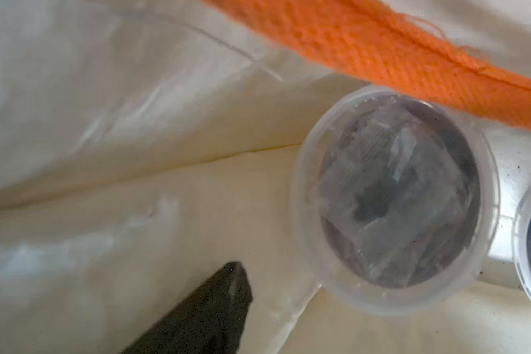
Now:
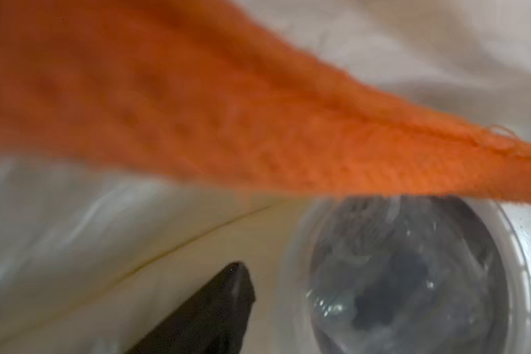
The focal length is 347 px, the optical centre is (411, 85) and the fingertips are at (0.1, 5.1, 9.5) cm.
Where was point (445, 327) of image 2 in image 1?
[428, 216]
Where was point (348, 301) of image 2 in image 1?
[350, 198]
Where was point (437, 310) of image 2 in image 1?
[422, 203]
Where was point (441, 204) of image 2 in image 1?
[428, 121]
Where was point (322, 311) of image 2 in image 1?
[329, 206]
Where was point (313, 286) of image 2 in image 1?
[321, 188]
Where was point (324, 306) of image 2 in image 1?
[331, 203]
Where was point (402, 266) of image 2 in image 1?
[394, 171]
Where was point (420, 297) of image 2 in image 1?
[408, 194]
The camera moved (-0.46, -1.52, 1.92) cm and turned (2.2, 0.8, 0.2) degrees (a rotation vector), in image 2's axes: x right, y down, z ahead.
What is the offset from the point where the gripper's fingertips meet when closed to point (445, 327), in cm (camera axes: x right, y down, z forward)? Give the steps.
Match in image 1: (428, 216)
Lens distortion: small
With the camera's turn undone = (428, 216) rotated by (-2.2, -0.8, -0.2) degrees = (424, 231)
Parallax in y = 231 − 327 = -96 px
Pixels from centre = 231 − 85 = 146 px
Depth = (focal length × move down − pixels from centre × move ahead) / parallax = (347 × (-1.52) − 146 × 1.92) / (-96) = (-527.44 − 280.32) / (-96) = -807.76 / (-96) = 8.4 cm
Right of the camera ≈ 0.8 cm
Down from the camera ≈ 5.5 cm
From the fingertips = (right, down, depth) − fingertips = (0.8, 5.5, 8.4) − (0.1, 5.1, 9.5) = (0.7, 0.4, -1.1) cm
If I closed now, would that point be between the fingertips? yes
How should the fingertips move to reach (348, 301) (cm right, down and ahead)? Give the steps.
Match in image 1: (350, 198)
Lens distortion: small
With the camera's turn undone = (350, 198) rotated by (-2.2, -0.8, -0.2) degrees = (345, 213)
Parallax in y = 213 − 301 = -88 px
Pixels from centre = 213 − 85 = 128 px
Depth = (focal length × move down − pixels from centre × move ahead) / parallax = (347 × (-1.52) − 128 × 1.92) / (-88) = (-527.44 − 245.76) / (-88) = -773.2 / (-88) = 8.8 cm
Right of the camera ≈ -1.6 cm
Down from the camera ≈ 5.1 cm
From the fingertips = (right, down, depth) − fingertips = (-1.6, 5.1, 8.8) − (0.1, 5.1, 9.5) = (-1.7, 0.0, -0.7) cm
If I closed now, would that point be between the fingertips? yes
